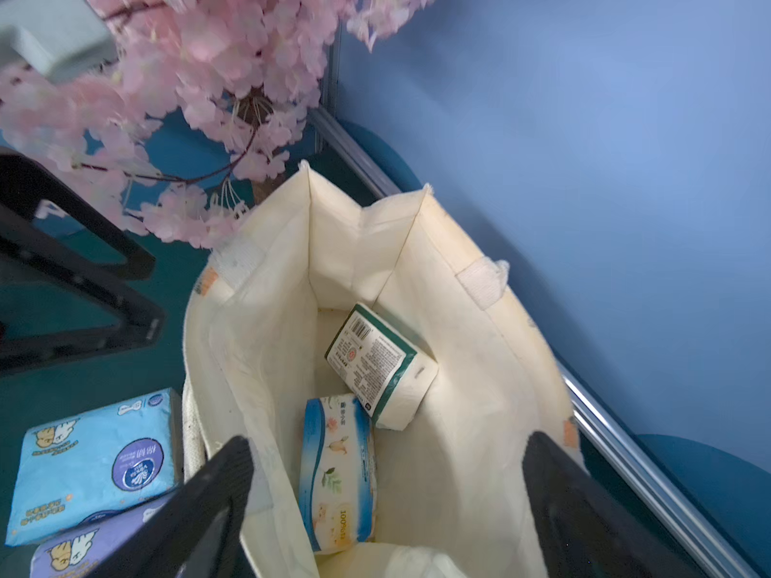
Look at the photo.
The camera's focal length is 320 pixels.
Question: Relative to the purple pack located at column 66, row 557, does the gripper go away from or toward it when sliding slightly left in the camera's view?
Answer: Toward

Question: Would the test x < width / 2 evaluate to true for the blue-and-white pack located at column 101, row 458?
Answer: Yes

